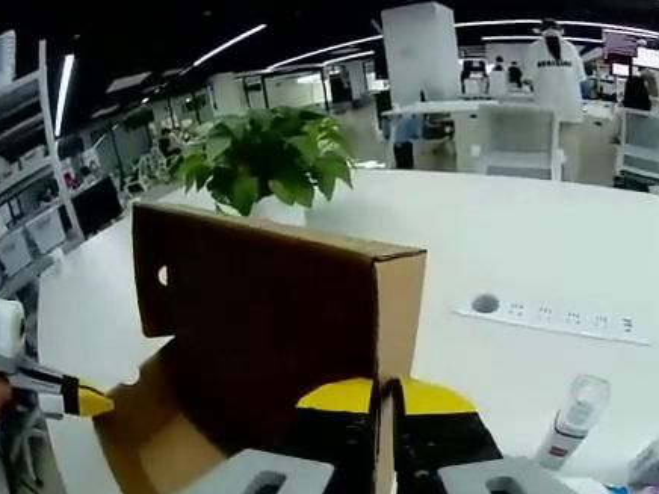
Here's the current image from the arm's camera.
The spot at pixel (578, 407) has a depth from the camera of 5.5 inches.
Between the spot at pixel (399, 15) and the spot at pixel (390, 358), the object deeper in the scene is the spot at pixel (399, 15).
Of the spot at pixel (517, 129) and the spot at pixel (306, 114), the one with the larger depth is the spot at pixel (517, 129).
From the camera's viewpoint, the farther of the spot at pixel (516, 30) and the spot at pixel (541, 385) is the spot at pixel (516, 30).
The segment joining the spot at pixel (541, 385) and the spot at pixel (306, 114) has a length of 23.2 inches.
